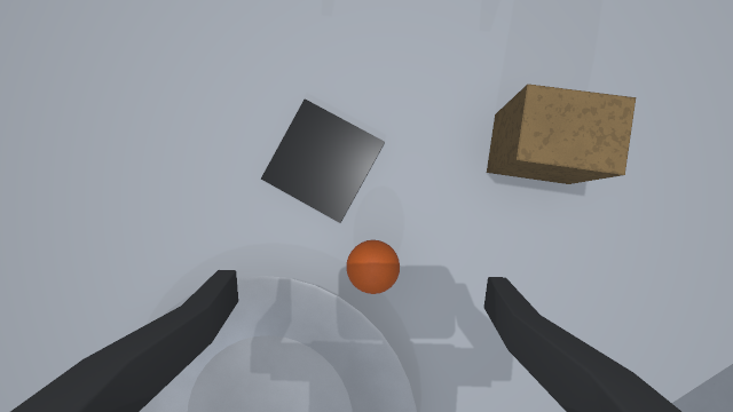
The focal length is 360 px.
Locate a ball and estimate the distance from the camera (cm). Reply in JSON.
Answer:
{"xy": [372, 267], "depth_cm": 24.9}

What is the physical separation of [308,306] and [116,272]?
0.168m

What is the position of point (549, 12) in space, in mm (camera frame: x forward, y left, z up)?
(285, -144, 153)

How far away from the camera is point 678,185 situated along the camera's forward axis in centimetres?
27.6

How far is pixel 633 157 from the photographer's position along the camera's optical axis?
0.278 meters

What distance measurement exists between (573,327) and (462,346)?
0.086 meters

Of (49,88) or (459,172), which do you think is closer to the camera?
(459,172)

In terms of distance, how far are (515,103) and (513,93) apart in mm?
58

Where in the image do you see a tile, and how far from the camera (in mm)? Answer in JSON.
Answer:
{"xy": [322, 160], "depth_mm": 289}

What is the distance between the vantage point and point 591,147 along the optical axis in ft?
0.703

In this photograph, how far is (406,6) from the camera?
0.958 feet

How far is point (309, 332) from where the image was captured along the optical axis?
0.283 m

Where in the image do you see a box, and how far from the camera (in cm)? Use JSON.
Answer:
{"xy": [561, 135], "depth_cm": 21.5}

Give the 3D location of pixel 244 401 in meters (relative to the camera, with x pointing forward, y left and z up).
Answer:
(0.289, 0.098, -0.156)

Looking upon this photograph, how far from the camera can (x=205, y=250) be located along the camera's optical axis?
0.298m

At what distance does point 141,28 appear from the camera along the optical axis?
0.305m

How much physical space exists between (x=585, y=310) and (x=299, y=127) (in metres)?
0.265

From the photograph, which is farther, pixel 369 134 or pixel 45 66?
pixel 45 66

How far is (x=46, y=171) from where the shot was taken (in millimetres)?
308
